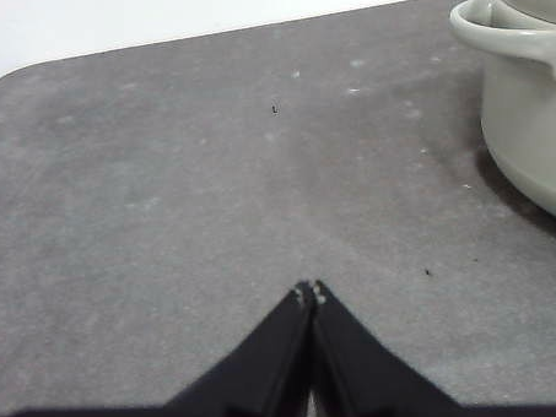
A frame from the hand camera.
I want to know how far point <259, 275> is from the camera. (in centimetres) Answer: 33.4 cm
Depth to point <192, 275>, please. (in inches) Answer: 13.6 in
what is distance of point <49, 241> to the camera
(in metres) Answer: 0.401 m
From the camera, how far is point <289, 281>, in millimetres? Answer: 324 mm
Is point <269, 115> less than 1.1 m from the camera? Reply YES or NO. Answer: YES
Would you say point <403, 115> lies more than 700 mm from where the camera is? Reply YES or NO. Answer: NO
